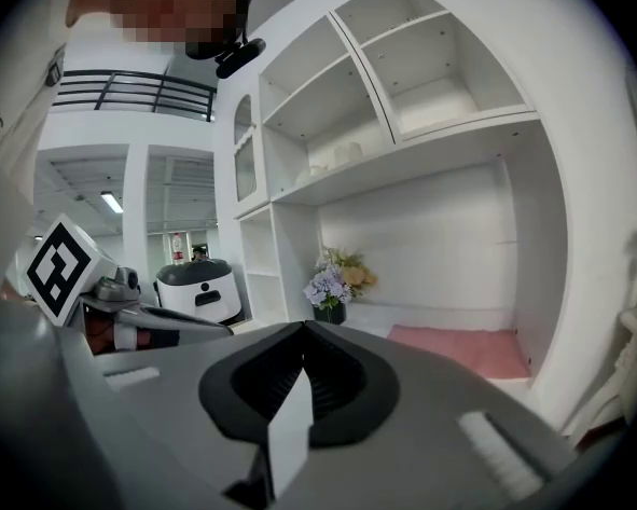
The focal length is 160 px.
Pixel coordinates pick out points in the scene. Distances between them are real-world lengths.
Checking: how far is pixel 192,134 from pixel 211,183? approximately 144.2 centimetres
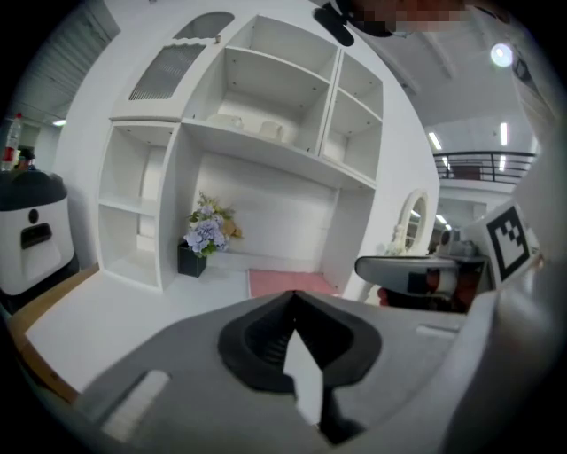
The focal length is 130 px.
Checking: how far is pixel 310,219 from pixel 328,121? approximately 44.9 centimetres
